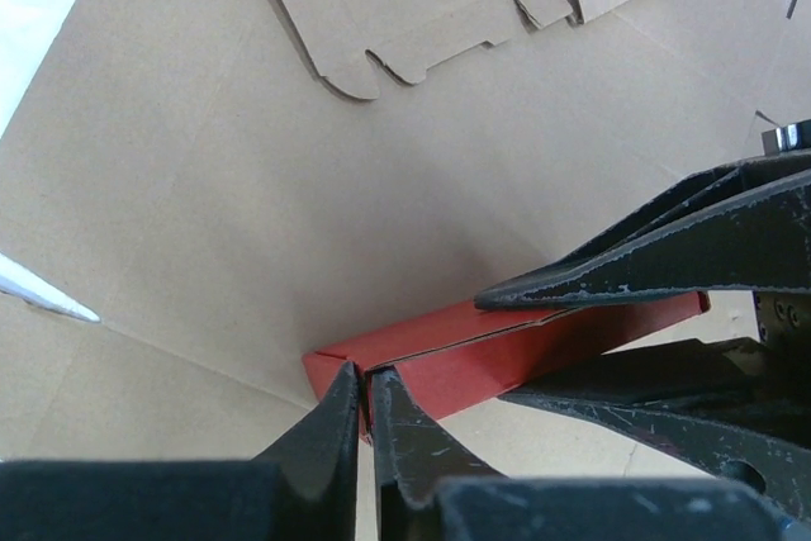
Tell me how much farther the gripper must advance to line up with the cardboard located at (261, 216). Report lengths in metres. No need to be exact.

0.09 metres.

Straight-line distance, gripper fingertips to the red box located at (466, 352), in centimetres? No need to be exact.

3 centimetres.

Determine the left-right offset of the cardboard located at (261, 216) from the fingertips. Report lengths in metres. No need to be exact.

Left: 0.04 metres.

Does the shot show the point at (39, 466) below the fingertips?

Yes.

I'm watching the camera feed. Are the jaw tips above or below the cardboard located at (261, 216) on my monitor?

Below.

